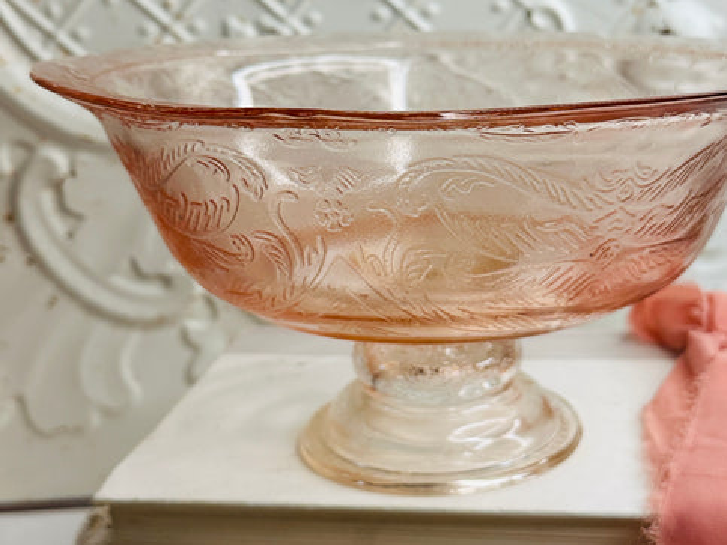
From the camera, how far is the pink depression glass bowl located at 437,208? 48.4 cm
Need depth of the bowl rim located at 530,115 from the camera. 44.4 cm
